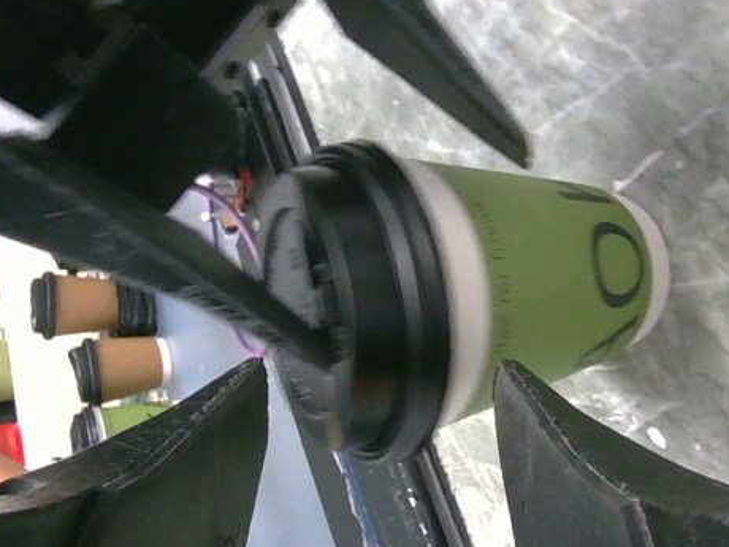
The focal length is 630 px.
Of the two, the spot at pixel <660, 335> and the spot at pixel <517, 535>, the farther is the spot at pixel <660, 335>.
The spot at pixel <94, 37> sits 15.9 cm from the camera.
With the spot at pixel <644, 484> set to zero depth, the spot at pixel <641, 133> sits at 14.1 cm.
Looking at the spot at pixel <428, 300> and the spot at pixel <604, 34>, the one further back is the spot at pixel <604, 34>.
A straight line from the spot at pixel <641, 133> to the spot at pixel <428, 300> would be 12.4 cm long.
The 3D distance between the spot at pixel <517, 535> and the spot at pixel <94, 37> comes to 15.1 cm.
